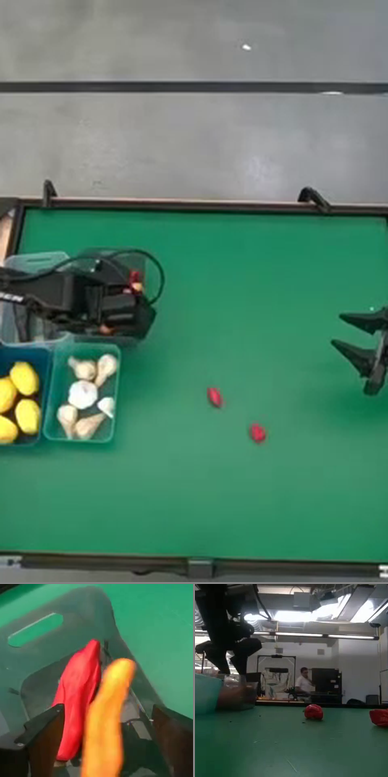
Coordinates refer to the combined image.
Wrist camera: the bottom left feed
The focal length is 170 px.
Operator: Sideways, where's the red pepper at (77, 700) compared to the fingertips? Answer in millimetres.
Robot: 18 to the left
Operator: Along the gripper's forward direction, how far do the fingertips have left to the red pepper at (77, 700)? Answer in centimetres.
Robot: 4
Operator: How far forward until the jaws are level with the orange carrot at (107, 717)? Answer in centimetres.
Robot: 2
